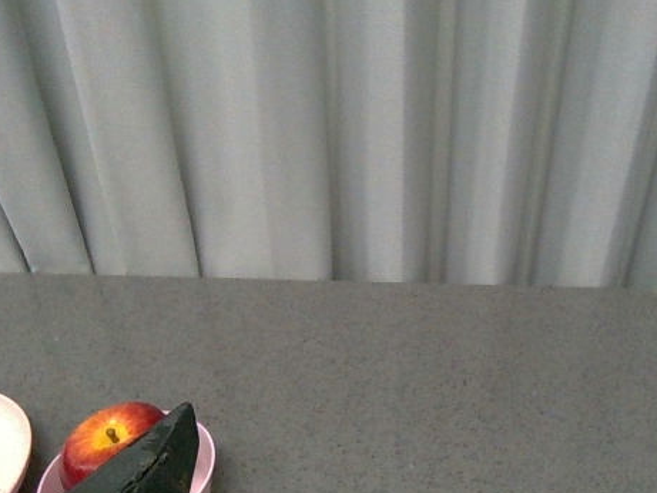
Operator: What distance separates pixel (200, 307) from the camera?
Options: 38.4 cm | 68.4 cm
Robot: 68.4 cm
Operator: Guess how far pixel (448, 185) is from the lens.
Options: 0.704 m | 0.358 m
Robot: 0.704 m
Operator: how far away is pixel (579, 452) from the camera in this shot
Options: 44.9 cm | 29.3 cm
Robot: 44.9 cm
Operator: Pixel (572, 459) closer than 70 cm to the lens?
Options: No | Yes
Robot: Yes
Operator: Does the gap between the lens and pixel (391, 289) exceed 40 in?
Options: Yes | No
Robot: No
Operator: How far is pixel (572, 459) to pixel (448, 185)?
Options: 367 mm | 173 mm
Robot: 367 mm
